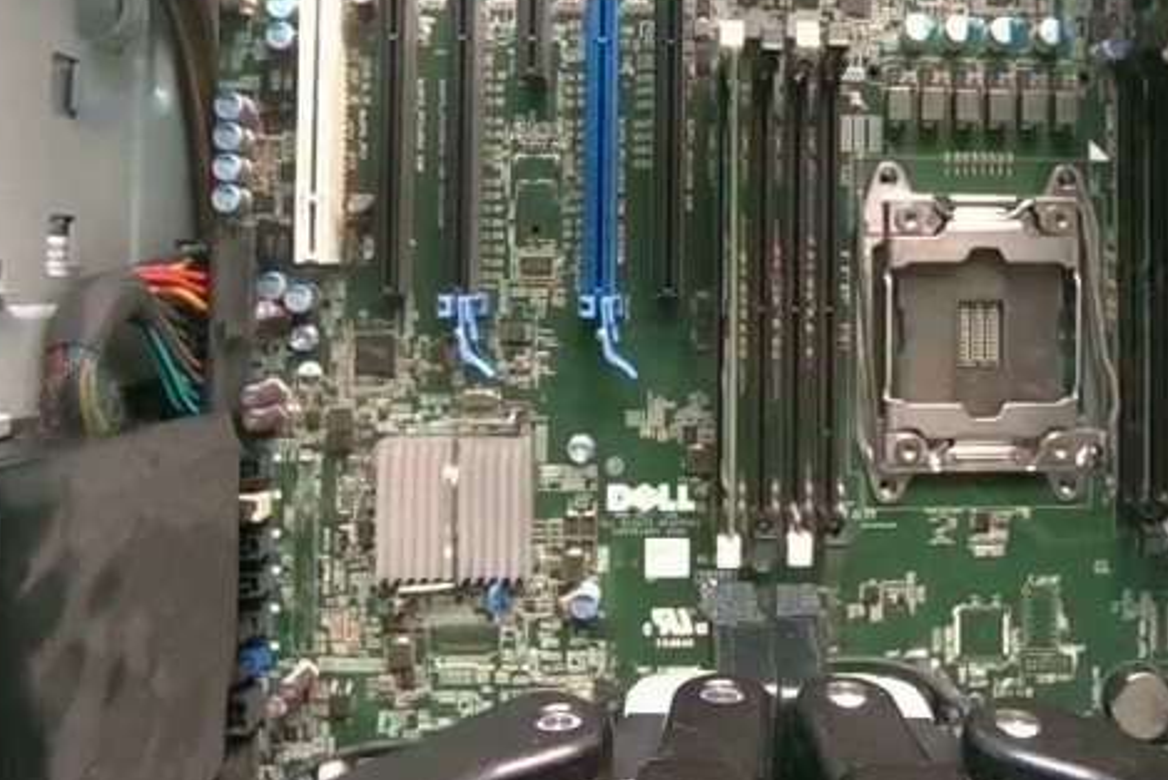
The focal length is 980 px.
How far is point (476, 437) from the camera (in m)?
0.294
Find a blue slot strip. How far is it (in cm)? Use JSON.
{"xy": [598, 245], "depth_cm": 29.3}
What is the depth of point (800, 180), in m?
0.301
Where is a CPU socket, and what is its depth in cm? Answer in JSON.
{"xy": [970, 320], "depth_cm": 30.2}
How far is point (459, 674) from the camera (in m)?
0.293
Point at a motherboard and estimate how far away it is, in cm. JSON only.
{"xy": [725, 312], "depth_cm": 29.1}
